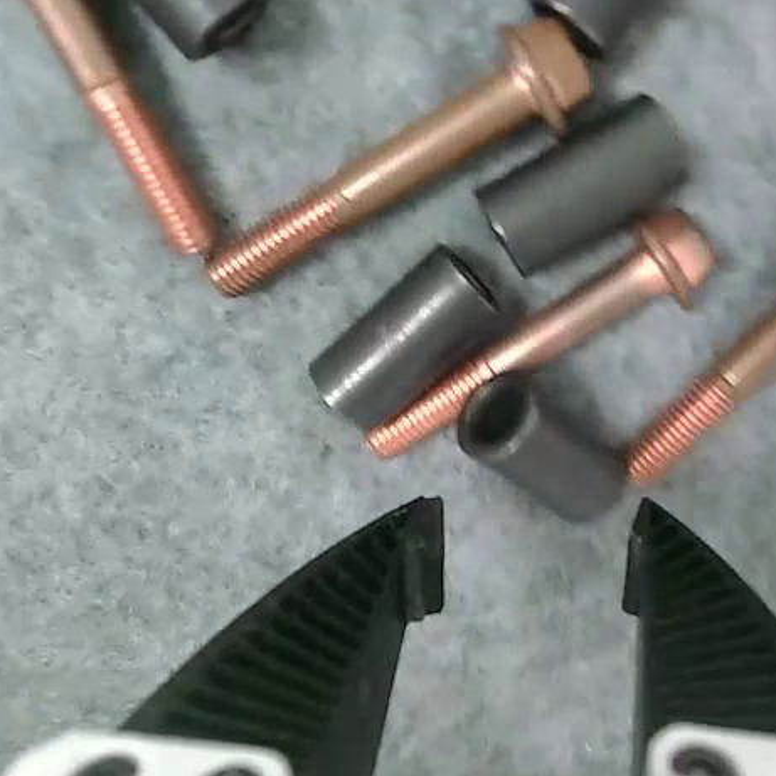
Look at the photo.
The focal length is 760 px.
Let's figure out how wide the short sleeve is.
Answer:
0.7 inches.
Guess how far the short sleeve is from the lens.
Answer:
5.5 inches.
